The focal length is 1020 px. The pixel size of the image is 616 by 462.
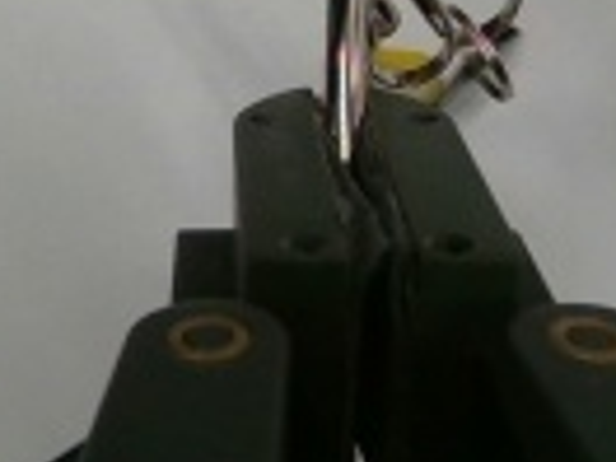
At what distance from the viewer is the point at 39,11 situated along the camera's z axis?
26.3cm

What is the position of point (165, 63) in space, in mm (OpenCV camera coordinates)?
(-37, -43, 254)

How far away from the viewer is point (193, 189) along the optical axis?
0.250 m

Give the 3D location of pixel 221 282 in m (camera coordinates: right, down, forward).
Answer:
(-0.008, 0.004, 0.093)

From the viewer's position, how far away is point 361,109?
115mm

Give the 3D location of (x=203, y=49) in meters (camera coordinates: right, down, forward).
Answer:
(-0.027, -0.046, 0.253)

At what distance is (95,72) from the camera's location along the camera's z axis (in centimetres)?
25.8

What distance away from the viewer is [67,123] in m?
0.259

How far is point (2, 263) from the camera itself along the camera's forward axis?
259 millimetres

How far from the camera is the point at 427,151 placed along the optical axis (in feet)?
0.326

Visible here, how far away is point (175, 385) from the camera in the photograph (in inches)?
2.69

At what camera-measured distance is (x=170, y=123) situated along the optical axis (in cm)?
25.3
